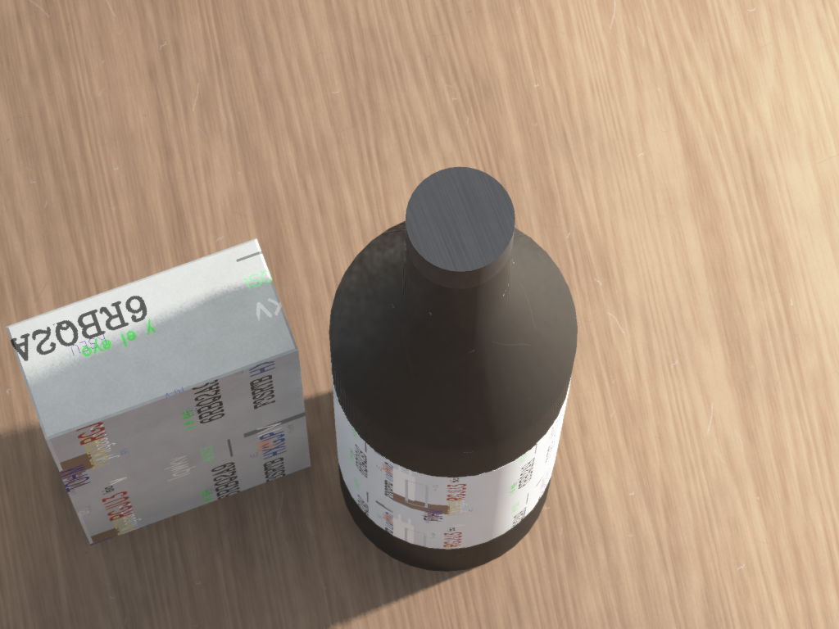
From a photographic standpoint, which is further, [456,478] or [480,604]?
[480,604]

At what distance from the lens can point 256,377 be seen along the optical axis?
3.541ft

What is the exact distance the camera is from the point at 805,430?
1227mm

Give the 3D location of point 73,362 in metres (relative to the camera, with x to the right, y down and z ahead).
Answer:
(-0.108, 0.015, 1.064)

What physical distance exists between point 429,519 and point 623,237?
0.167m

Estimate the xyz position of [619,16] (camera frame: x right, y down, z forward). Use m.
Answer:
(0.074, -0.111, 1.269)

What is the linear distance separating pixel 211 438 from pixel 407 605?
118 mm

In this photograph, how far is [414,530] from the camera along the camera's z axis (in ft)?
3.778

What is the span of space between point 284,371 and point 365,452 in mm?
36

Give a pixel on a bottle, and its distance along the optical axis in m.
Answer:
(450, 377), 1.004 m

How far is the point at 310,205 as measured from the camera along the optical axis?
124.8 centimetres

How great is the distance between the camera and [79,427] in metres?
1.059

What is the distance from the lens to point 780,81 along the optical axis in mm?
1262

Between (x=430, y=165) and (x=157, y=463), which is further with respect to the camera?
(x=430, y=165)

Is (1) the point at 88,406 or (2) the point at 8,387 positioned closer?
(1) the point at 88,406

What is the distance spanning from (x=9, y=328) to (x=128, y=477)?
93 mm

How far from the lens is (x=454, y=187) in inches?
36.79

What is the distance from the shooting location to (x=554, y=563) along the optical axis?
121.3cm
